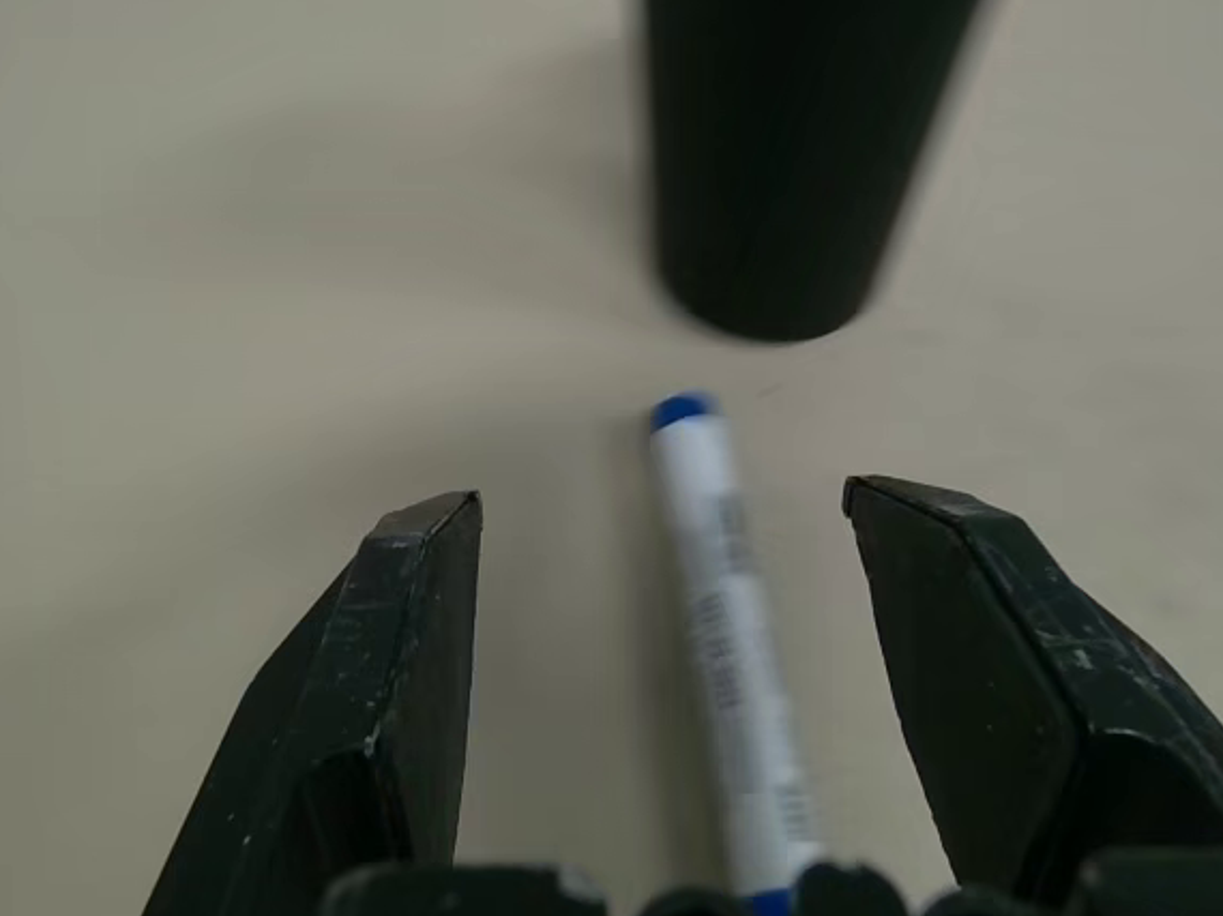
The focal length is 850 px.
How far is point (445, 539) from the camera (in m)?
0.084
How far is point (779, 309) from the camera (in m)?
0.192
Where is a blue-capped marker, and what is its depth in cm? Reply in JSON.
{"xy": [764, 807], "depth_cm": 13.5}
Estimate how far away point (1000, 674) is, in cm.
6.9
